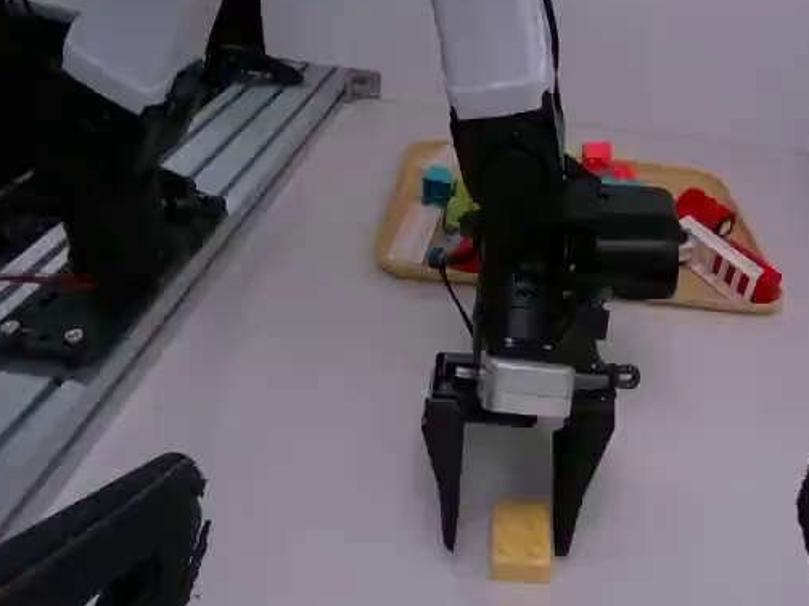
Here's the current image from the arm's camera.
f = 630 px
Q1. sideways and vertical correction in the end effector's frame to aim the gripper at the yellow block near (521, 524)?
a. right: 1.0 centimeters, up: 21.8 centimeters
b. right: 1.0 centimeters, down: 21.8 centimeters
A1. b

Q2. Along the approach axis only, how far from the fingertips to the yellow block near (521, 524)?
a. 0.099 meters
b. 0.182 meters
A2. b

